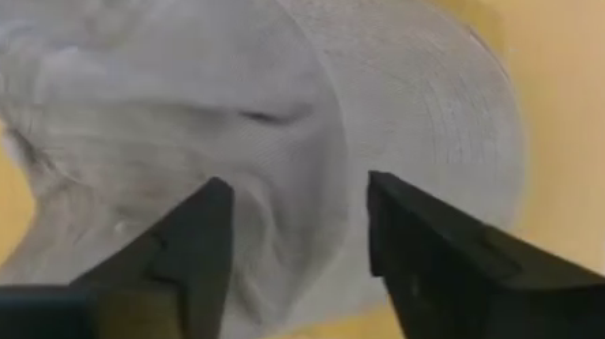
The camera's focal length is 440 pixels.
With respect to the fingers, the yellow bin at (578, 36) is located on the right.
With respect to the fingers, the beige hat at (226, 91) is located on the left.
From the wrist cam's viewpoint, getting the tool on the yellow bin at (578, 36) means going up.
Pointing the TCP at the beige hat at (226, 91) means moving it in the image up.
